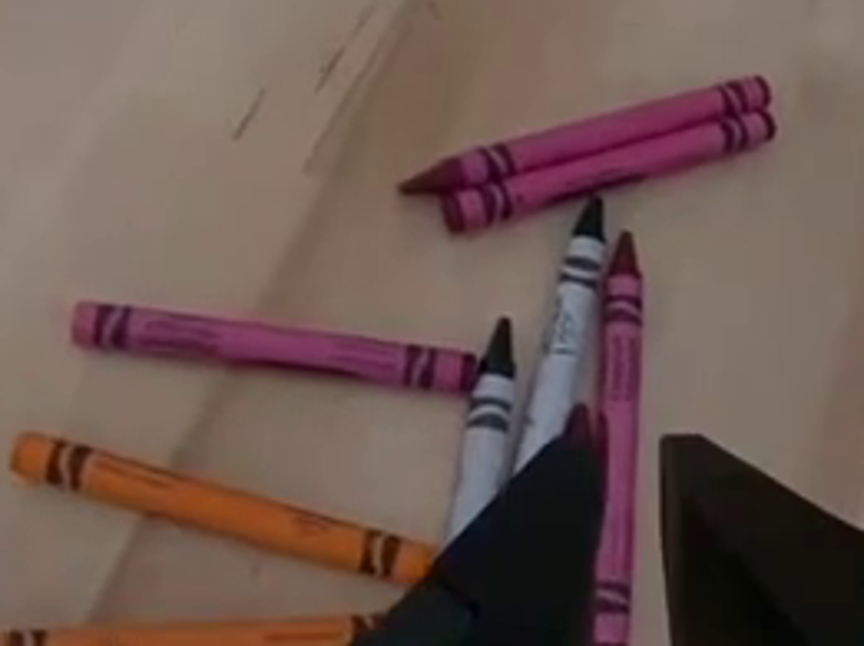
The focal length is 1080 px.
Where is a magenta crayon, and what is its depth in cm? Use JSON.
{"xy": [739, 97], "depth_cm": 25.6}
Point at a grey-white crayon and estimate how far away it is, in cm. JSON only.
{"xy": [577, 299], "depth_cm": 23.3}
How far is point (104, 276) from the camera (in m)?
0.218
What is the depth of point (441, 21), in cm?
25.3
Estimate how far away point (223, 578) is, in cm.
20.5
